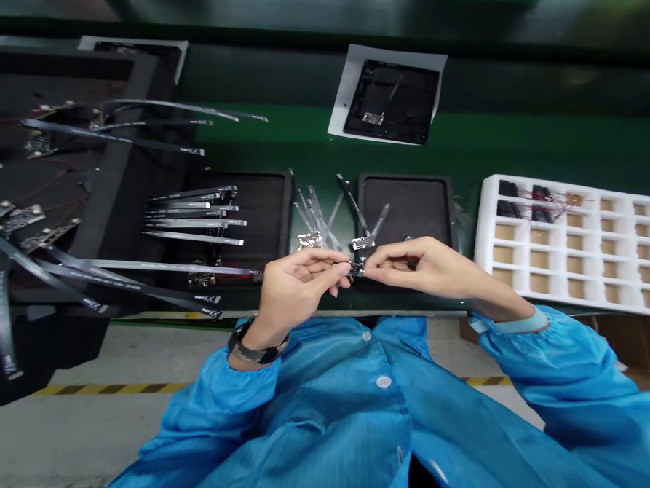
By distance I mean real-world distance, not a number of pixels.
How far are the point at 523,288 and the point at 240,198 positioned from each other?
0.47 meters

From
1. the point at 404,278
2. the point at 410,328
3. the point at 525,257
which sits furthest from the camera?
the point at 410,328

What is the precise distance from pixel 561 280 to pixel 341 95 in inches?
22.43

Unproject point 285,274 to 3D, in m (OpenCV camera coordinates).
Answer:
(-0.040, 0.042, 0.235)

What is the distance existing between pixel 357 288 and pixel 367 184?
0.23m

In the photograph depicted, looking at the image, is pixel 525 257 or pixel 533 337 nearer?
pixel 533 337

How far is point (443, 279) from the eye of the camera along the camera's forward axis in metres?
0.21

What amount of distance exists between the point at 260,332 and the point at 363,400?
0.17 m

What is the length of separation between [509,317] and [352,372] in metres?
0.23

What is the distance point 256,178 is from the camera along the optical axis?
388 mm

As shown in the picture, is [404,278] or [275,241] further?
[275,241]

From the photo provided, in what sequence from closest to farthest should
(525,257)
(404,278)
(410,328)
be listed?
(404,278) < (525,257) < (410,328)

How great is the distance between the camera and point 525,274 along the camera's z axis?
0.33m

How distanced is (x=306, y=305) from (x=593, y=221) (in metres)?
0.49

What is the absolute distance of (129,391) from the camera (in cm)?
106.8

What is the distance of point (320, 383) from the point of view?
31.8 centimetres

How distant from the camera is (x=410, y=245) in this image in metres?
0.23

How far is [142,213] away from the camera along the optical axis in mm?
216

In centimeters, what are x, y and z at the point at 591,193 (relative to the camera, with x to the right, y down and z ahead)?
(44.7, -11.2, 36.0)

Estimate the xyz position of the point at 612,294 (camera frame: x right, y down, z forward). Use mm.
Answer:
(470, 109, 347)

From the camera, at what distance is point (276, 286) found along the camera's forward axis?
0.23 metres

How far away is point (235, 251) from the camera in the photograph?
0.35 metres
